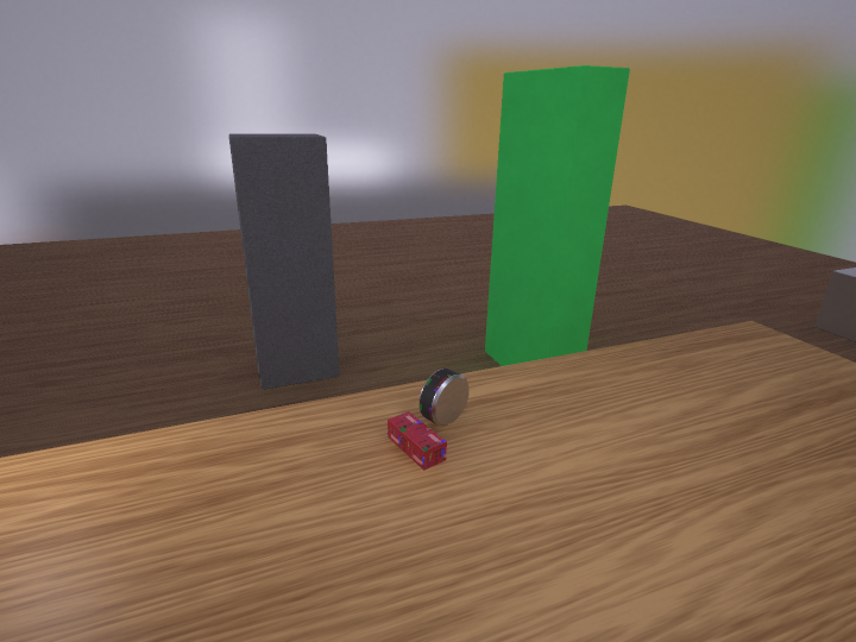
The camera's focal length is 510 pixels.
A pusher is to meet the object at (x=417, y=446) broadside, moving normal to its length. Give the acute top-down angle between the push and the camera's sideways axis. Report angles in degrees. 37
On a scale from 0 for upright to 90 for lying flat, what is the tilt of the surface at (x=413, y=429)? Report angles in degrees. 90
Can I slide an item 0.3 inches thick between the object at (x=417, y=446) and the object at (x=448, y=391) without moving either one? yes
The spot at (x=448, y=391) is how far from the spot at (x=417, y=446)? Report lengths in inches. 4.2
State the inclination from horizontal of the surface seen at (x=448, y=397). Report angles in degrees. 90
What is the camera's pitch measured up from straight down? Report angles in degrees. 67
